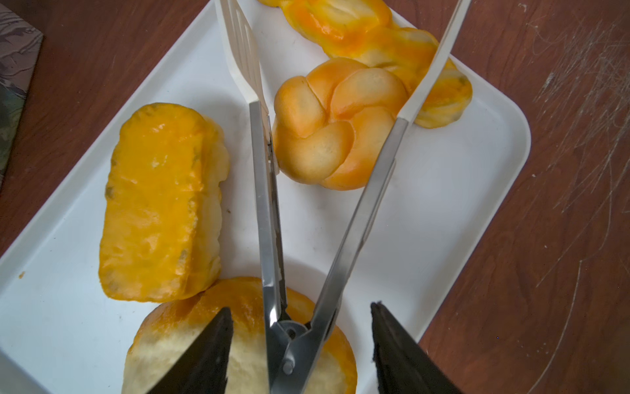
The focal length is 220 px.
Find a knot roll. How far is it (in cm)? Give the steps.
Pixel: (335, 125)
Edge pixels: (300, 182), (358, 61)
Apparent size = sqrt((358 - 300)^2 + (182 - 61)^2) = 134 px
Physical size ≈ 8.7 cm
Distance from the camera = focal length * physical size / apparent size = 220 * 8.7 / 134 = 14.3 cm
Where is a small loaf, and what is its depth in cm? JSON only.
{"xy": [160, 201], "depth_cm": 12.3}
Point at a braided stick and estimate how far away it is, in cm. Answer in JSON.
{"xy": [374, 37], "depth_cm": 15.4}
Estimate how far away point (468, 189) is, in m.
0.176
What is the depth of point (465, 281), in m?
0.174
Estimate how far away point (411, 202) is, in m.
0.174
